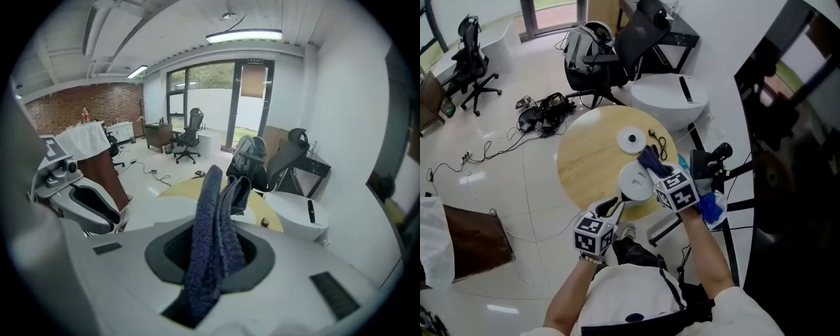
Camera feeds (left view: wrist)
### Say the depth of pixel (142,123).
about 12 feet

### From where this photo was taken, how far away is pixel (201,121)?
about 6 feet

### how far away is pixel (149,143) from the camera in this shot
about 9 feet

